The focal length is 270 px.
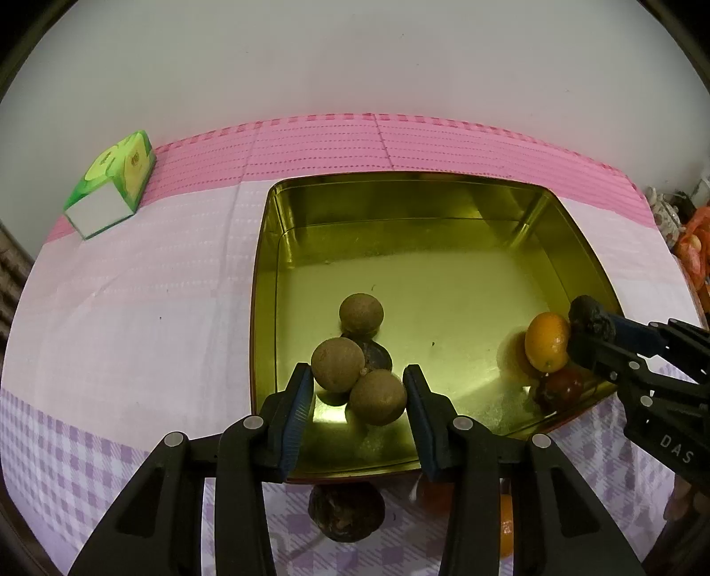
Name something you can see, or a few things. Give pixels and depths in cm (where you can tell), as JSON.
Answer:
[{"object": "green tissue box", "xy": [111, 191]}, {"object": "dark fruit", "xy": [376, 357], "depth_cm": 14.1}, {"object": "gold tray", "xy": [577, 248], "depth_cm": 16.5}]

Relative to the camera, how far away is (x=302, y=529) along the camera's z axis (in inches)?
4.29

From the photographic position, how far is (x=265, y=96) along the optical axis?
28.5 cm

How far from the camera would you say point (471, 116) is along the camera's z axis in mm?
324

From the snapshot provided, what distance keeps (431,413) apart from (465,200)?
18.1 cm

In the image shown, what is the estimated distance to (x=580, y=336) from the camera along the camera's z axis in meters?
0.117

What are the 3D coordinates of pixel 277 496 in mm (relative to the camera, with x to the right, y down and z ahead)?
(-44, 109, 118)

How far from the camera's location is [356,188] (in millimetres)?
183

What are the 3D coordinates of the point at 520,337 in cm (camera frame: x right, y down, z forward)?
(11.9, 2.7, 16.9)

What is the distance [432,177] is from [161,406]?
9.80 inches

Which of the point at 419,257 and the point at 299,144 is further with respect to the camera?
the point at 299,144

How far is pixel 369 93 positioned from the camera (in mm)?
298

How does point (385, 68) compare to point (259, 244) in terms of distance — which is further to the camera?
point (385, 68)

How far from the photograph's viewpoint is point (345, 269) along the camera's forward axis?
0.192m

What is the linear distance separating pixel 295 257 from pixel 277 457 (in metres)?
0.153

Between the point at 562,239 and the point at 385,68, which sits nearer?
the point at 562,239

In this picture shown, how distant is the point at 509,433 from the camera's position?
0.449 ft

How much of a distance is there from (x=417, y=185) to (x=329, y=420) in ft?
0.558
